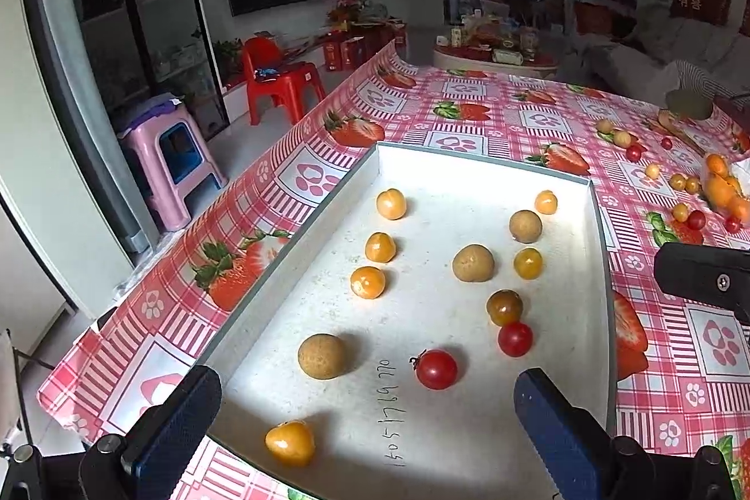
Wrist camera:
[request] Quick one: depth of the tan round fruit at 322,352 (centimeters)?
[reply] 18.0 cm
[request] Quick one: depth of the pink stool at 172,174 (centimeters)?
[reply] 130.1 cm
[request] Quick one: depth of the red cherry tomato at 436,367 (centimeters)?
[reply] 17.4 cm
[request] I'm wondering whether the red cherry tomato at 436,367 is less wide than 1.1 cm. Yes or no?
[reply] no
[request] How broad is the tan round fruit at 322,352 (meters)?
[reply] 0.026 m
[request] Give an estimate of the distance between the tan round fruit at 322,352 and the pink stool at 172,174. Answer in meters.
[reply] 1.441 m
